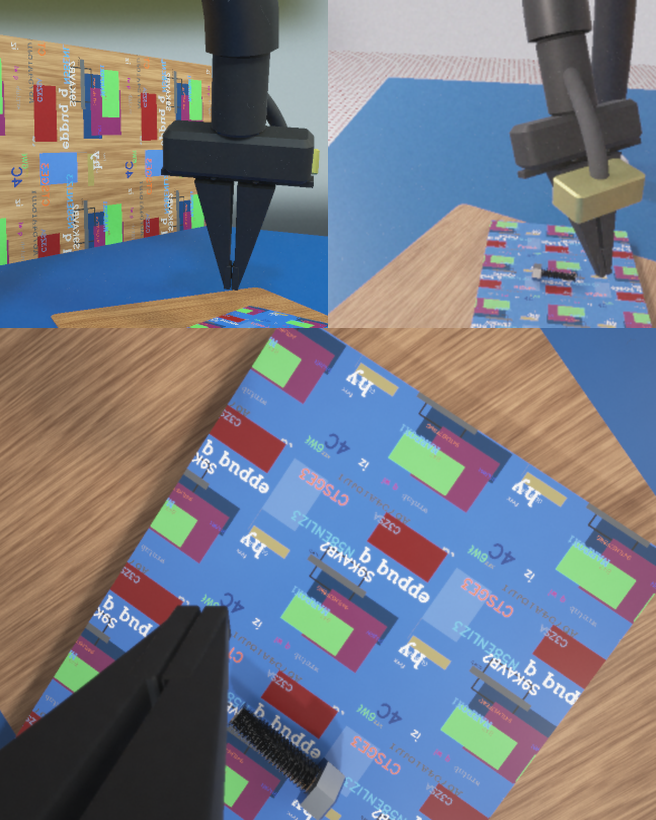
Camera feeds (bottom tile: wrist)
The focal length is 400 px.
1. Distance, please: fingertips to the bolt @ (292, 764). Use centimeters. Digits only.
7.0
